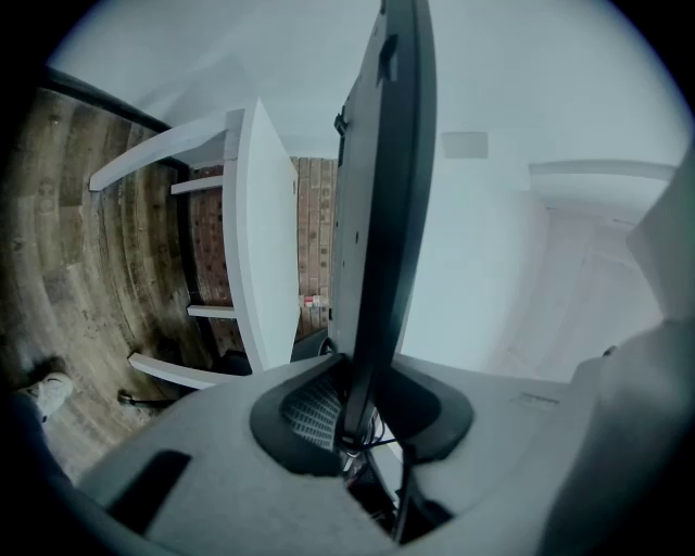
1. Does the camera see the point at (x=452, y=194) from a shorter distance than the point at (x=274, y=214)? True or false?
False.
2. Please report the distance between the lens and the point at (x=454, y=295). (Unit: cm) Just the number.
108
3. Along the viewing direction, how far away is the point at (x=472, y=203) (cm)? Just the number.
86
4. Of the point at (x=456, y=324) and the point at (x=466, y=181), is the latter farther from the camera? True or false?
False.
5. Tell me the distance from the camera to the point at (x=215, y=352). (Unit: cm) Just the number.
107
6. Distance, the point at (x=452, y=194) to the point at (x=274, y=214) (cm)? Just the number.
99
